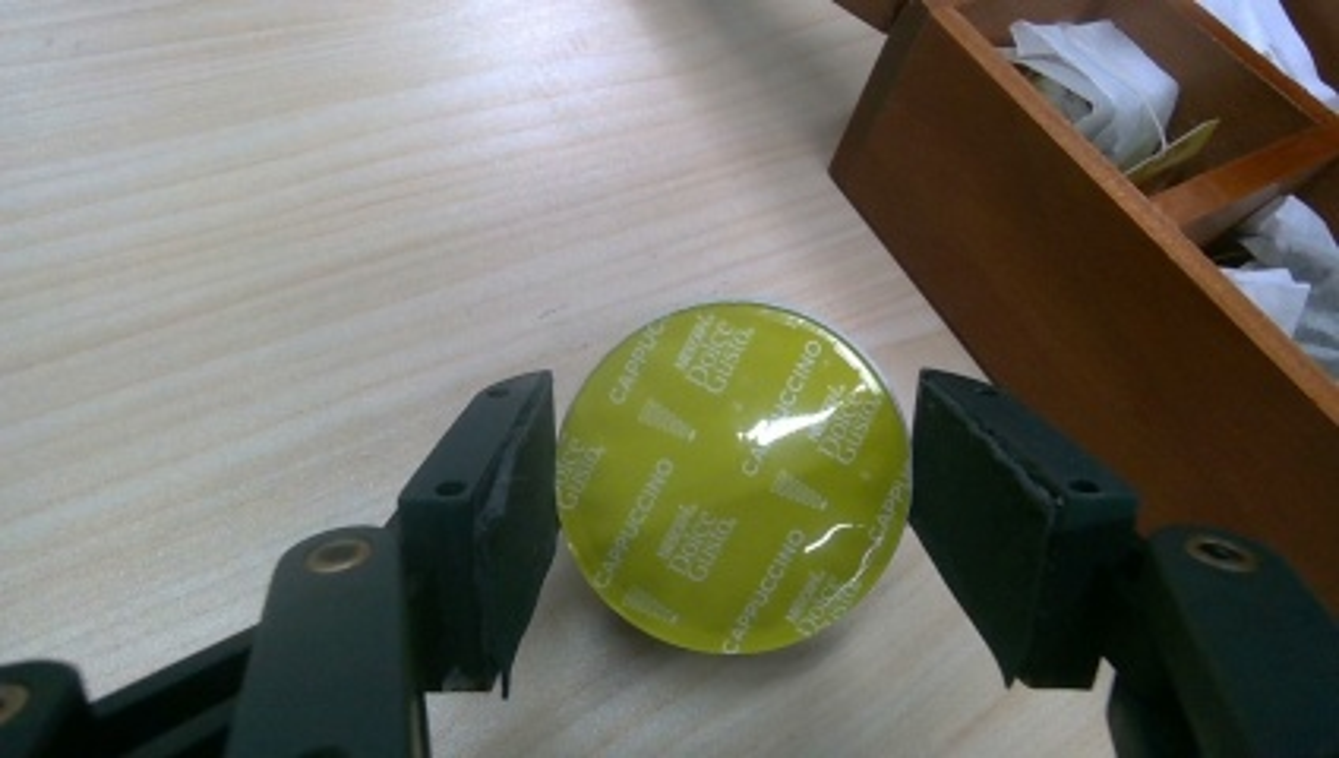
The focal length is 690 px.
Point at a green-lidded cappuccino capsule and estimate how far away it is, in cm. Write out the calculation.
Position in the image: (737, 450)
Edge pixels: (734, 304), (734, 652)
Size in the image = 652 - 304 = 348 px
Actual size ~ 4.7 cm
Depth = focal length * actual size / size in the image = 690 * 4.7 / 348 = 9.3 cm
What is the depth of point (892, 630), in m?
0.13
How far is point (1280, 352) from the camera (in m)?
0.10
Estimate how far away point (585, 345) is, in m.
0.15
